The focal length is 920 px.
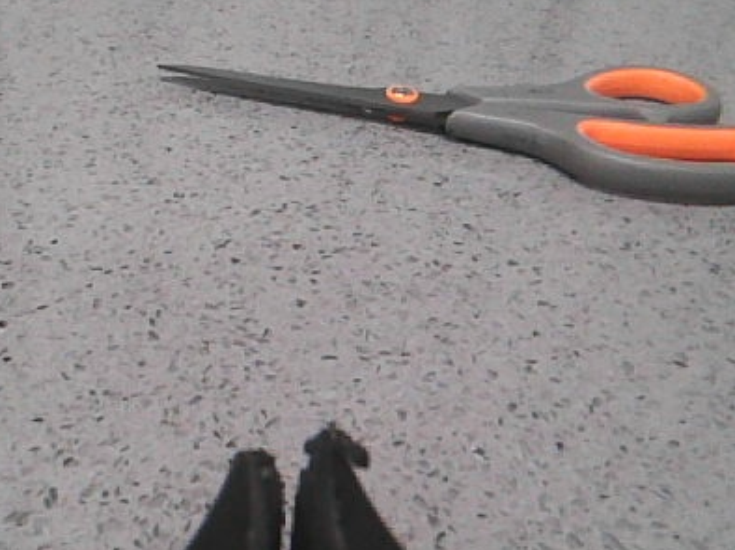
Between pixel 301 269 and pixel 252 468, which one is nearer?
pixel 252 468

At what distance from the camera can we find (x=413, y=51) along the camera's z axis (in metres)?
0.349

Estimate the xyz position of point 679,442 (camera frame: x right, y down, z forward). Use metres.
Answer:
(0.063, 0.034, 0.196)

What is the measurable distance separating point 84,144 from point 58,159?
0.011m

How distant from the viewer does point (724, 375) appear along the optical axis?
216 millimetres

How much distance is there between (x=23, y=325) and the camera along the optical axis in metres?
0.195

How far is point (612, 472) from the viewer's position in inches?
7.33

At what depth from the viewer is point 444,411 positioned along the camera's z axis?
19.3cm

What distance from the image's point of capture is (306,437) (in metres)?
0.181

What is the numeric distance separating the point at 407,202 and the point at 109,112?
97 millimetres

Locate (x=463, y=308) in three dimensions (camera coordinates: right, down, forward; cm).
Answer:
(2.3, 0.8, 22.2)

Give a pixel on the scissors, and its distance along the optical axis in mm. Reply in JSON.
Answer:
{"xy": [517, 129], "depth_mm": 288}

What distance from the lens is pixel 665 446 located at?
0.638 ft

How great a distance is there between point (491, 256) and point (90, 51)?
0.163 metres

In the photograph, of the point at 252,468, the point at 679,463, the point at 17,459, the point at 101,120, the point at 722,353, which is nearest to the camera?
the point at 252,468

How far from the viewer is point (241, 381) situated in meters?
0.191

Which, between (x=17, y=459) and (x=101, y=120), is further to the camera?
(x=101, y=120)

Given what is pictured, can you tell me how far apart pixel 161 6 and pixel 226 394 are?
0.712 ft
